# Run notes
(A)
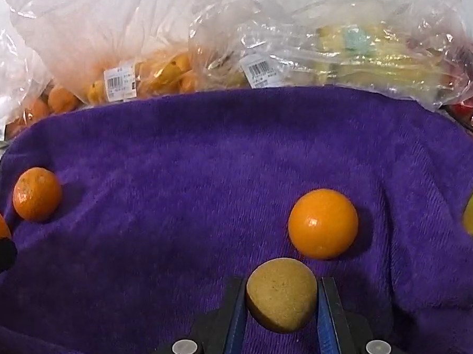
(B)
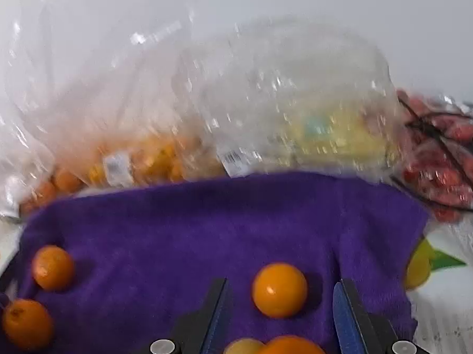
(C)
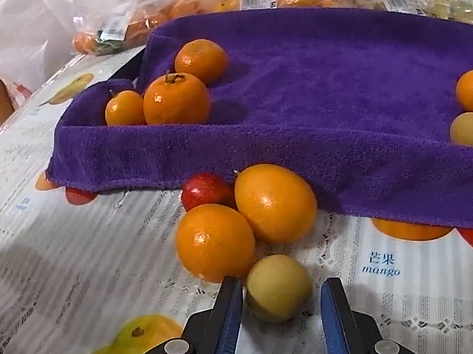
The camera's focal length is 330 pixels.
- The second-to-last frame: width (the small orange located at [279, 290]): 0.035 m
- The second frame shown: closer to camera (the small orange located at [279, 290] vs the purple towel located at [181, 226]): the small orange
